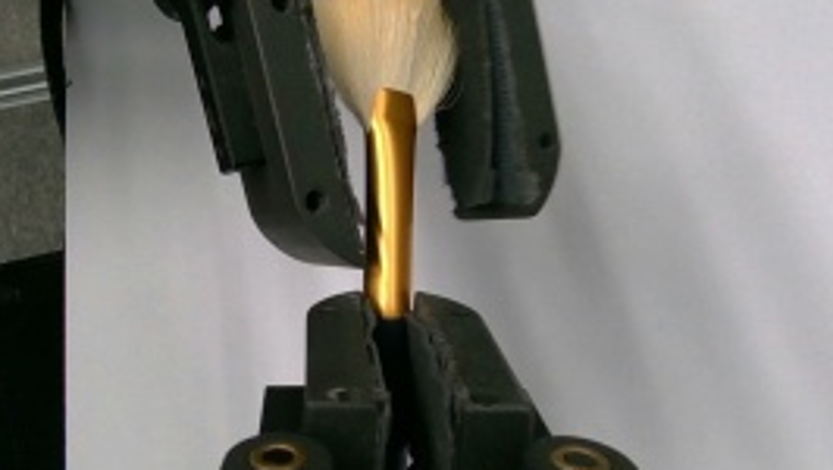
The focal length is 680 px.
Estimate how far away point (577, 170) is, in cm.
22.9
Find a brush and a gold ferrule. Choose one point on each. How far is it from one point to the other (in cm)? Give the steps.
Brush: pixel (386, 32), depth ≈ 9.2 cm
Gold ferrule: pixel (389, 133), depth ≈ 9.1 cm
Gap in the image plane ≈ 1.4 cm
Depth gap = 9.2 - 9.1 = 0.1 cm
Total distance = sqrt(gap in the image plane^2 + depth gap^2) = sqrt(1.4^2 + 0.1^2) = 1.4 cm
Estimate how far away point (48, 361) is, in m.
0.343
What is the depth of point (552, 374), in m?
0.198
